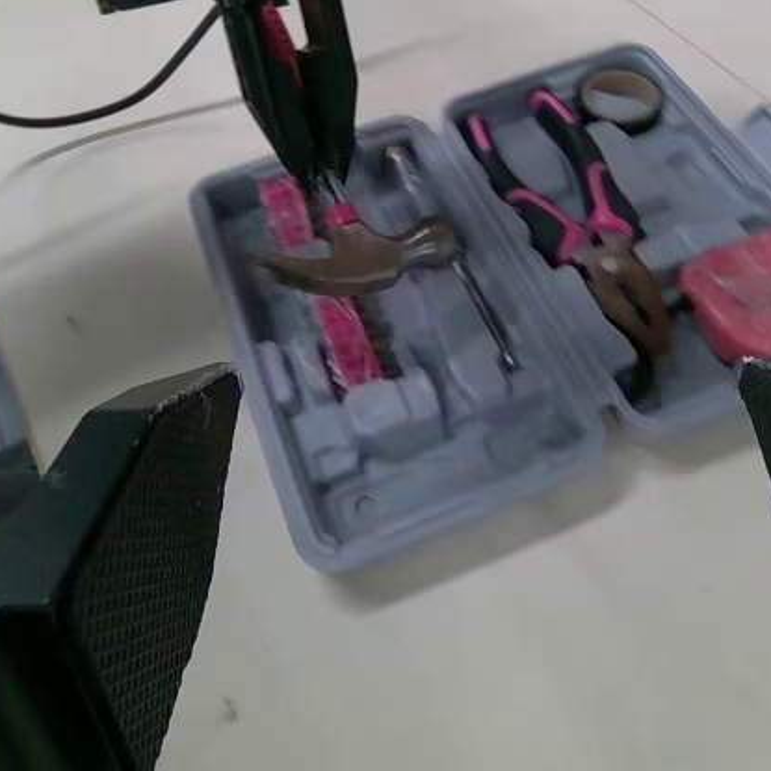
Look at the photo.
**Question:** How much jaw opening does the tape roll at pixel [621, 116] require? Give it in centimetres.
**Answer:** 4 cm

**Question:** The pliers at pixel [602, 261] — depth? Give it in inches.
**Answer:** 12 in

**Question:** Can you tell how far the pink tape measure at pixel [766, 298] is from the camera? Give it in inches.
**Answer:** 11 in

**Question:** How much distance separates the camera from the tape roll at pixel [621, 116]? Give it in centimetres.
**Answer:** 36 cm

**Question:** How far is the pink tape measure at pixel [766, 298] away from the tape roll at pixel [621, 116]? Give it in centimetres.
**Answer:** 13 cm

